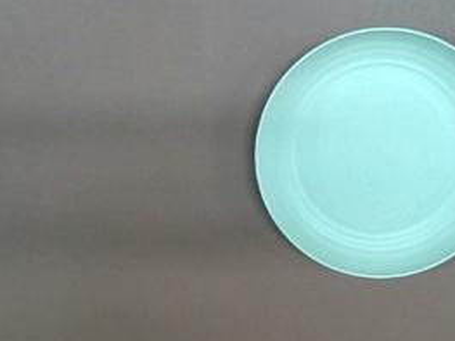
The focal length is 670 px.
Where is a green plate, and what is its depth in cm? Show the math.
Pixel: (384, 149)
Opposite edges: (383, 28), (383, 277)
Apparent size = 277 − 28 = 249 px
True size ≈ 22.4 cm
Depth = focal length × true size / apparent size = 670 × 22.4 / 249 = 60.3 cm
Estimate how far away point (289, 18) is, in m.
0.589
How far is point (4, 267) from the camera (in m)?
0.668
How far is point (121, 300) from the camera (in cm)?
66.7
